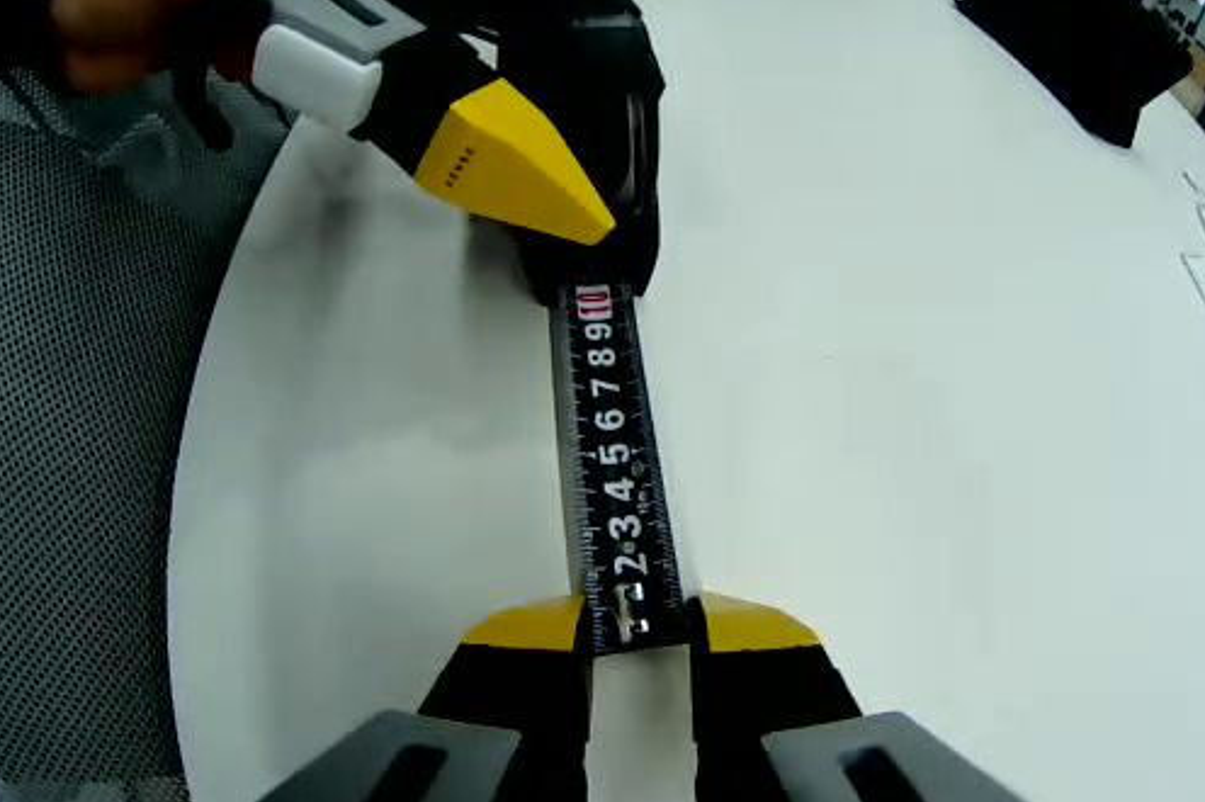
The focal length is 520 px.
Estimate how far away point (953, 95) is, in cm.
24.9
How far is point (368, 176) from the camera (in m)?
0.208
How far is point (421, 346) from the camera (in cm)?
16.2
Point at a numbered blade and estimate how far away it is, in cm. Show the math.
Pixel: (613, 482)
Edge pixels: (565, 474), (656, 458)
Apparent span = √((656 − 565)² + (474 − 458)²) = 92 px
Real span ≈ 2.3 cm
Distance = focal length × real span / apparent span = 520 × 2.3 / 92 = 13.0 cm
